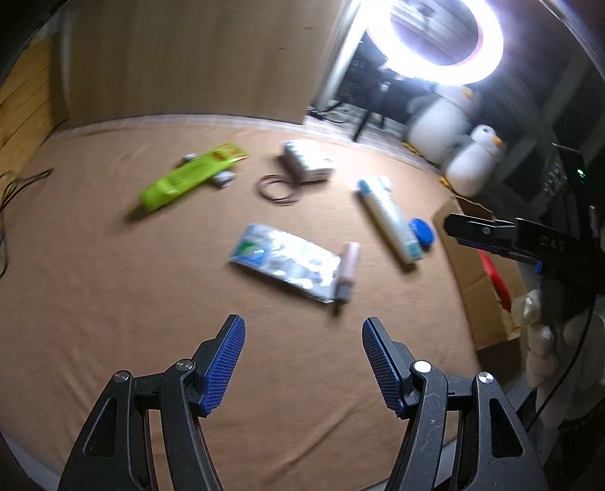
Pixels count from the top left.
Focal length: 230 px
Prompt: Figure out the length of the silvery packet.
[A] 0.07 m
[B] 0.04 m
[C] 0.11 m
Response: [C]

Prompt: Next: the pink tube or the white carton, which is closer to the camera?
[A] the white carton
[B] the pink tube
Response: [B]

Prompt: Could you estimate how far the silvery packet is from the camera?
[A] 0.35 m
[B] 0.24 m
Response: [B]

